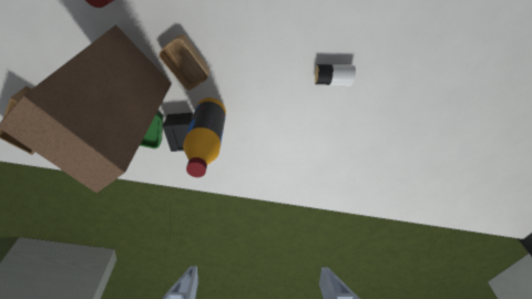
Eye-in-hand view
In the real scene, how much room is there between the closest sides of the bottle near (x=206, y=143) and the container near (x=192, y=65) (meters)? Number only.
0.032

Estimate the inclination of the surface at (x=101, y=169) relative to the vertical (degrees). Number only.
90

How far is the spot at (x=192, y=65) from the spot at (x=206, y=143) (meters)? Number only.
0.155

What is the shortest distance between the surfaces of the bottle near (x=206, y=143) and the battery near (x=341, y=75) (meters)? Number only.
0.170

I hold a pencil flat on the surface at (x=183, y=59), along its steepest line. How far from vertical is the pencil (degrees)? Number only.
90

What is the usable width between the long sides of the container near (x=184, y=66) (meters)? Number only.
0.047

